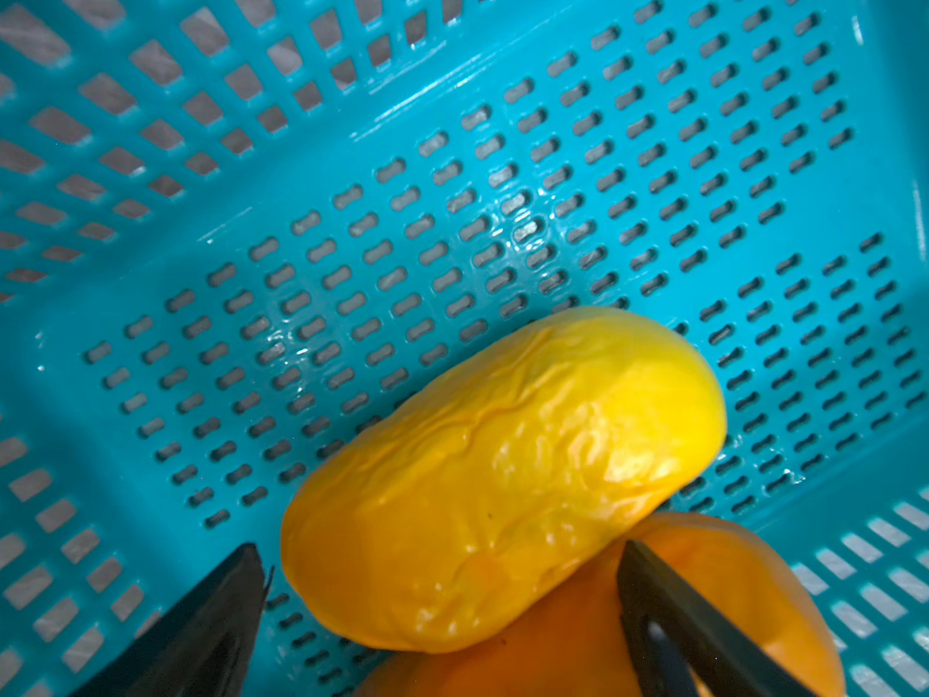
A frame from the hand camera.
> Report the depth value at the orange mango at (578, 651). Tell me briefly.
It's 8.6 centimetres away.
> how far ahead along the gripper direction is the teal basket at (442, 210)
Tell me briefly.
Still 6.4 centimetres.
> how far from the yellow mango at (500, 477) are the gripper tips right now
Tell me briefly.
About 2.6 centimetres.
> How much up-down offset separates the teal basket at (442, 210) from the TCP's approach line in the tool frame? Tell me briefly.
Should be 6.7 centimetres up.
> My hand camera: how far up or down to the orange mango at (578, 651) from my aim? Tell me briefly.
Shift 0.8 centimetres down to line up.
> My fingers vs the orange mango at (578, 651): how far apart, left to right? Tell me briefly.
3.0 centimetres to the right, approximately.
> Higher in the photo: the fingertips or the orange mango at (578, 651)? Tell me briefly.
In the photo, the fingertips appear higher than the orange mango at (578, 651).
